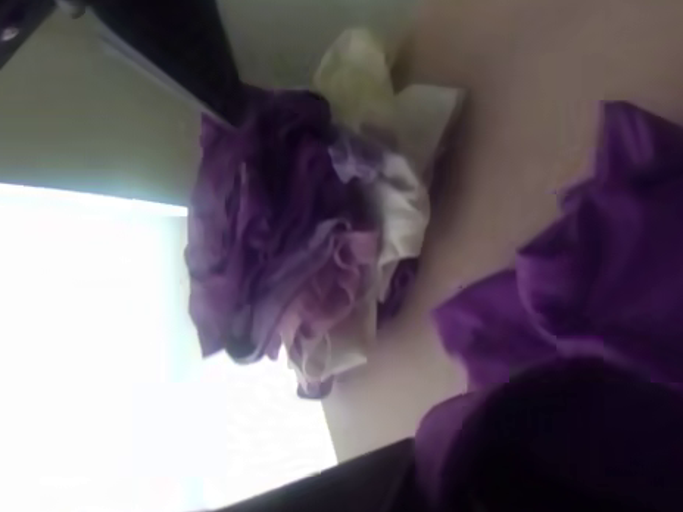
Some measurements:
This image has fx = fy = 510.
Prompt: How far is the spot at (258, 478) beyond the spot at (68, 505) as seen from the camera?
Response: about 0.122 metres

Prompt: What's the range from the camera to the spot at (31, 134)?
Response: about 0.954 metres

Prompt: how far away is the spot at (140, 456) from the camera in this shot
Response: about 0.585 metres

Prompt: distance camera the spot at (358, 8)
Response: about 1.566 metres

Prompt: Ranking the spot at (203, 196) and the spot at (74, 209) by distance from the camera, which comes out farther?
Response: the spot at (74, 209)

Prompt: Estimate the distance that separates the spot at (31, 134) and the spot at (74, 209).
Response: about 0.253 metres

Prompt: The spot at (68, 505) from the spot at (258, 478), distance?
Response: about 0.257 metres

